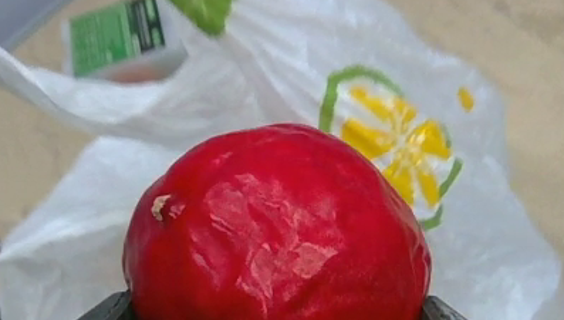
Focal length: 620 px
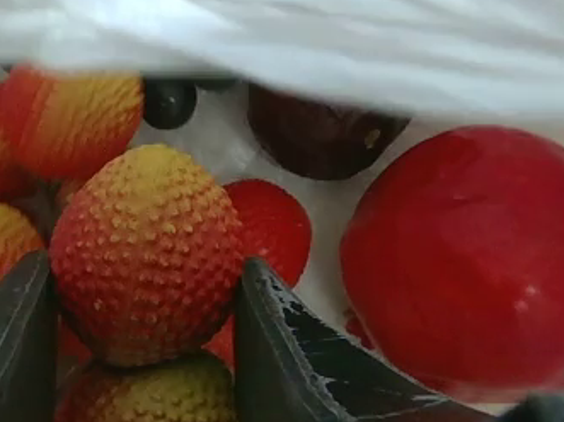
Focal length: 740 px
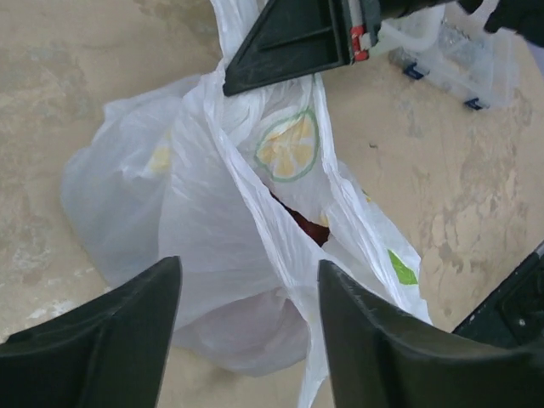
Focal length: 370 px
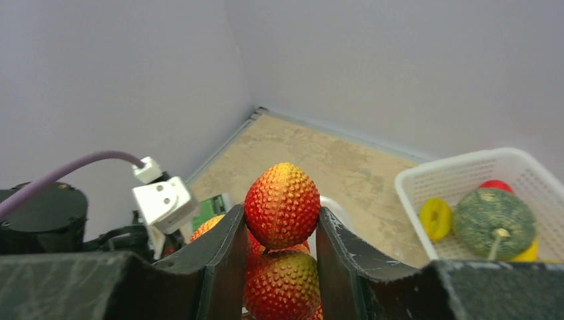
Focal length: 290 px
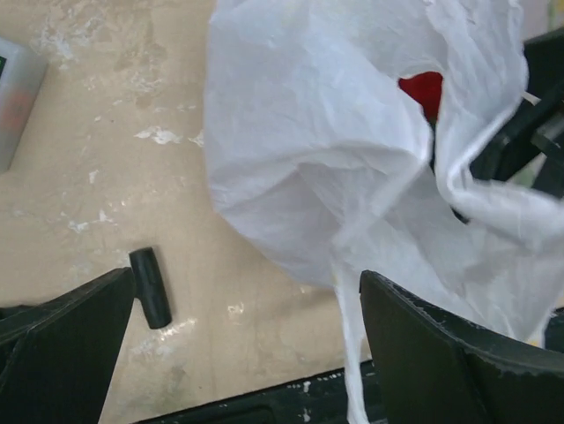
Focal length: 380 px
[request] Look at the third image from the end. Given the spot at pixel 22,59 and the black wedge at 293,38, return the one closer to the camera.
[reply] The black wedge at 293,38
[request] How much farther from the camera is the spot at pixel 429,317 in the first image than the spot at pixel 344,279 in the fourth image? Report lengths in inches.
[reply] 2.2 inches
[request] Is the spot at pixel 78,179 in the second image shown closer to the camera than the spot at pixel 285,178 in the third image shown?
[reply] Yes
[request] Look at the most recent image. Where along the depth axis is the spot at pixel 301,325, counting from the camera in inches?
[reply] 14.4 inches
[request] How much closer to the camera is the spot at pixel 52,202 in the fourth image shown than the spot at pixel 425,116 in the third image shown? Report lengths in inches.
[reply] 11.5 inches
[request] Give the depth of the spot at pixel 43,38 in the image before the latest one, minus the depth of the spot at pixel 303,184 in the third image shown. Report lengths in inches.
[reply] 8.8 inches
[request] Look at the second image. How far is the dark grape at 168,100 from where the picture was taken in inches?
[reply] 8.3 inches
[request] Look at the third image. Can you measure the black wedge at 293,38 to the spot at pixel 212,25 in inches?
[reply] 8.4 inches
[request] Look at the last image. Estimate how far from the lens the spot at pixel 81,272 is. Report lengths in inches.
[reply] 13.4 inches
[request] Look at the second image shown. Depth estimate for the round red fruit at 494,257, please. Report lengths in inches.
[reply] 7.4 inches
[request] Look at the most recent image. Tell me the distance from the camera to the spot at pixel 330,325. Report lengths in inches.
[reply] 14.5 inches
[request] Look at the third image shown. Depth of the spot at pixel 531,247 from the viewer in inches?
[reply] 21.8 inches
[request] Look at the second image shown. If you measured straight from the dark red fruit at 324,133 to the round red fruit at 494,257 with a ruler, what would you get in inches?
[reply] 2.2 inches
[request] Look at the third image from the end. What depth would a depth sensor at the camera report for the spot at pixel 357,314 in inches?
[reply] 3.6 inches
